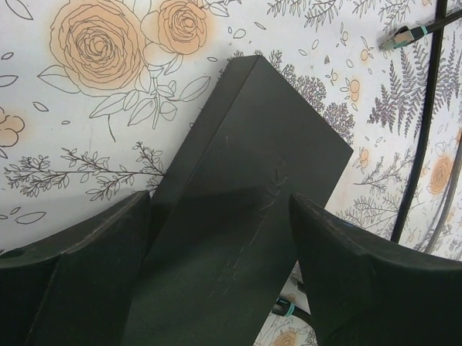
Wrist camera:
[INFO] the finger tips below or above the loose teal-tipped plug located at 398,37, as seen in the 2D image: below
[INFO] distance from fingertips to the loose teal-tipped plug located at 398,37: 18.7 cm
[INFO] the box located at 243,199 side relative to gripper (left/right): right
